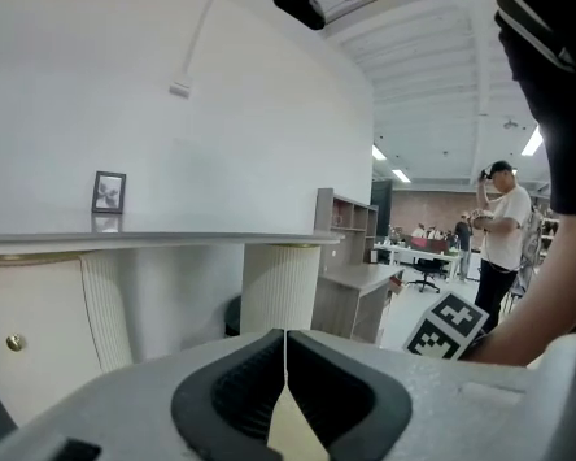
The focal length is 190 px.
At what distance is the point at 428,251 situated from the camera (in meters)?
3.222

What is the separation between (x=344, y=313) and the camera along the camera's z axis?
4.070ft

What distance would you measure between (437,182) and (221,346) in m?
6.876

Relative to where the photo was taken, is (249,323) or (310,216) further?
(310,216)

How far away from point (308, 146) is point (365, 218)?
0.913 metres

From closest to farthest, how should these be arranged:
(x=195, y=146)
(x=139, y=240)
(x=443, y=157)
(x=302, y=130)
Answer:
(x=139, y=240) < (x=195, y=146) < (x=302, y=130) < (x=443, y=157)

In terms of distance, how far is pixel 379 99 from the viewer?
2453 mm

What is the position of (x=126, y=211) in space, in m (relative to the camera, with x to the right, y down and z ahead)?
(-0.628, -0.080, 0.630)

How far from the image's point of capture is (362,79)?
1.906 m

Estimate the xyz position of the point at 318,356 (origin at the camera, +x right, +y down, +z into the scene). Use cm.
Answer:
(1.4, 5.7, 7.9)

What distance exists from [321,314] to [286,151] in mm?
1189

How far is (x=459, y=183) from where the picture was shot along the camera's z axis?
462.3 cm

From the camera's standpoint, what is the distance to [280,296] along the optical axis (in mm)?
630

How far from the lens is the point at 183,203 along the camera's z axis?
791 millimetres

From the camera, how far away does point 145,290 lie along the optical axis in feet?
2.319

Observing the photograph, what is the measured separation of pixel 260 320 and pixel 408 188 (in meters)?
6.438

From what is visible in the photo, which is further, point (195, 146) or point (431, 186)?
point (431, 186)

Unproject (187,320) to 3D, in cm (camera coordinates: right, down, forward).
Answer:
(-49.7, 44.2, 84.6)

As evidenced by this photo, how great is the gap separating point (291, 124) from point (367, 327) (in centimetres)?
189.4

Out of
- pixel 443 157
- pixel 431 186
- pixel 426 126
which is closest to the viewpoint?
pixel 426 126

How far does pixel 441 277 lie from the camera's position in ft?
14.106

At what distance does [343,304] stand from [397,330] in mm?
1426
